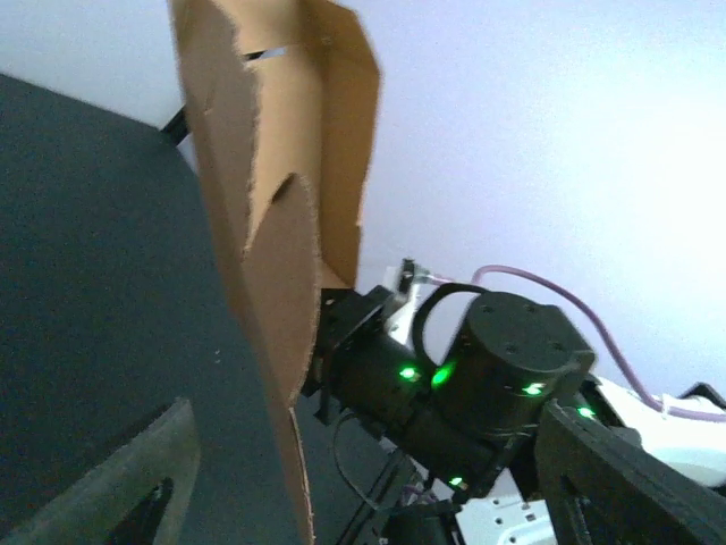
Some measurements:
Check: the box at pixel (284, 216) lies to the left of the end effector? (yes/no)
yes
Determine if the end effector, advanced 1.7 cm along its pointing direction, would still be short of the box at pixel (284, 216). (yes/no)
yes
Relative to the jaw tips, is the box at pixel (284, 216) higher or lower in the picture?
higher
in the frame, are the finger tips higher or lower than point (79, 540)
higher
